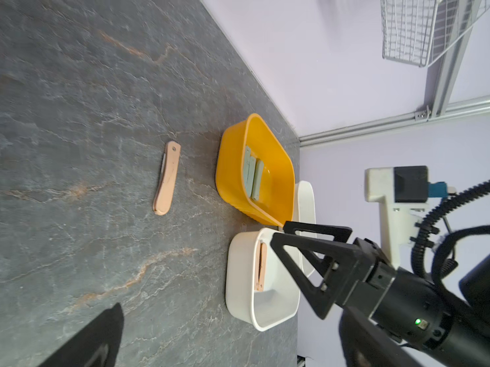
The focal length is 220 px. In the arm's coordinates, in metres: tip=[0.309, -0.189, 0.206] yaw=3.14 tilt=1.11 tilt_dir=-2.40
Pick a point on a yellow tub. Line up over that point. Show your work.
Yellow tub: at (242, 134)
Spot straight below the gripper: (50, 279)
Error right in the image ≈ 0.221 m
Error up in the image ≈ 0.195 m
Image right, in the arm's axes = (cos(yaw), sin(yaw)) = (cos(3.14), sin(3.14)) = (-1.000, 0.002)
Image up, in the arm's axes = (-sin(yaw), cos(yaw)) = (-0.002, -1.000)
Move = error right · image right + error up · image up = 0.221 · (-1.000, 0.002) + 0.195 · (-0.002, -1.000) = (-0.221, -0.195) m
New position = tip + move = (0.309, -0.189) + (-0.221, -0.195) = (0.088, -0.384) m
Length of the move = √((-0.221)² + (-0.195)²) = 0.295 m
Lined up before the move (within 0.02 m)? 0.295 ≥ 0.02, so no
